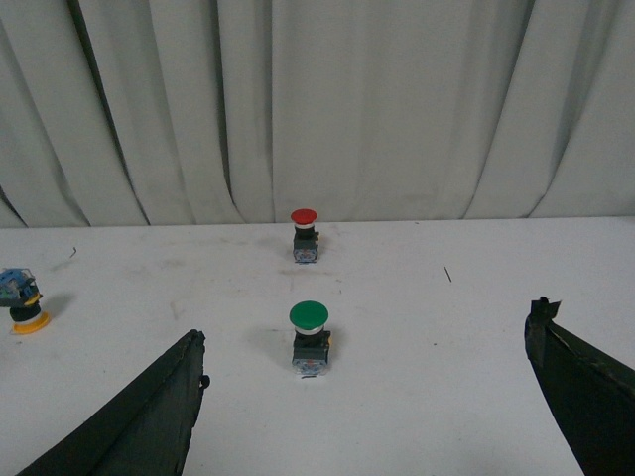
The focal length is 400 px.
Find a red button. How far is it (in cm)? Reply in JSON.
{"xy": [305, 215], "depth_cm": 57.3}
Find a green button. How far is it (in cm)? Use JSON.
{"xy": [310, 314], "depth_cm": 38.5}
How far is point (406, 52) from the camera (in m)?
0.535
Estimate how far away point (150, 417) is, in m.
0.073
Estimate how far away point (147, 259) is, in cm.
62.6
